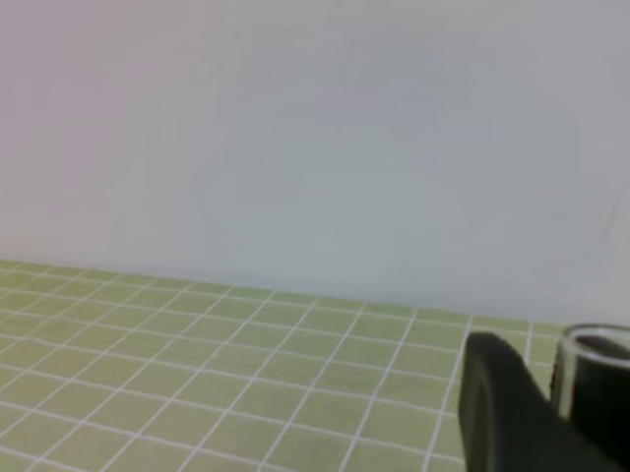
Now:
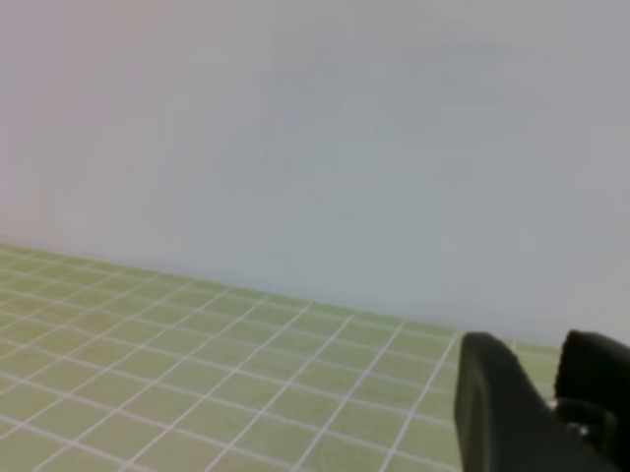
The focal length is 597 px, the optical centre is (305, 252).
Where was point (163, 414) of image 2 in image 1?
[130, 421]
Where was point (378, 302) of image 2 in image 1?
[339, 286]
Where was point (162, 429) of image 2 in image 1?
[129, 437]
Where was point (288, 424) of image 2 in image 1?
[254, 420]
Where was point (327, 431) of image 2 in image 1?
[292, 423]
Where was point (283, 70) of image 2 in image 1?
[224, 62]
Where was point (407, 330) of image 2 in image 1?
[368, 313]
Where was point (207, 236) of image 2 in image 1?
[164, 233]
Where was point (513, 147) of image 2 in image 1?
[456, 127]
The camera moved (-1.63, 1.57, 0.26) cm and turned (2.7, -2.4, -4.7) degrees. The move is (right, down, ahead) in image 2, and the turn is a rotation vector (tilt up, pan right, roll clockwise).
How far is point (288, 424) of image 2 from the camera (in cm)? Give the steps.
Same point in image 1: (254, 420)
Lens distortion: small
With the camera's turn undone = (254, 420) rotated by (-2.7, 2.4, 4.7) degrees = (264, 446)
Parallax in x = 264 - 288 = -24 px
Pixels from centre = 264 - 305 = -41 px
Depth = (focal length × move right - pixels from centre × move ahead) / parallax = (597 × (-1.63) - (-41) × 0.26) / (-24) = (-973.11 - (-10.66)) / (-24) = -962.45 / (-24) = 40.1 cm
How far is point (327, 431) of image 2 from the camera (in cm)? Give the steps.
Same point in image 1: (292, 423)
Lens distortion: small
With the camera's turn undone = (292, 423) rotated by (-2.7, 2.4, 4.7) degrees = (302, 453)
Parallax in x = 302 - 327 = -25 px
Pixels from centre = 302 - 305 = -3 px
Depth = (focal length × move right - pixels from centre × move ahead) / parallax = (597 × (-1.63) - (-3) × 0.26) / (-25) = (-973.11 - (-0.78)) / (-25) = -972.33 / (-25) = 38.9 cm
